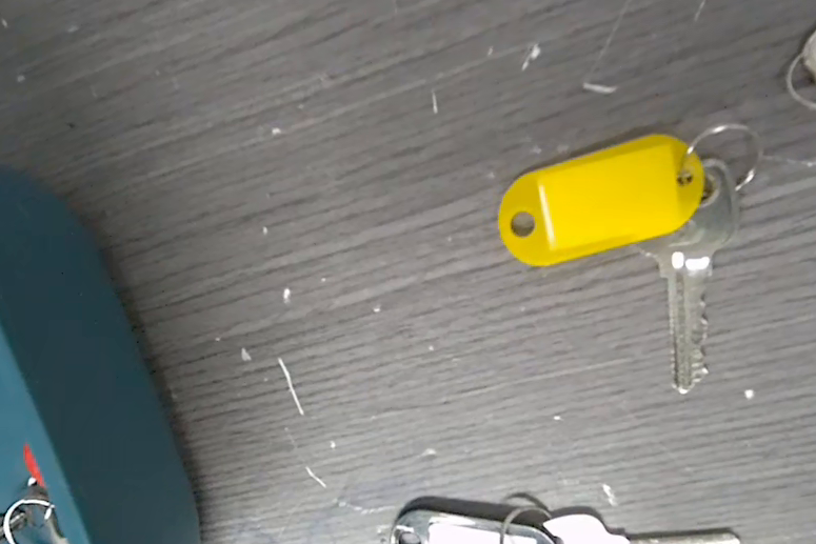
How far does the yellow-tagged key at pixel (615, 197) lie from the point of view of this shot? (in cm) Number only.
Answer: 17.3
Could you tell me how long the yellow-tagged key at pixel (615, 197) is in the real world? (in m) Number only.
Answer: 0.050
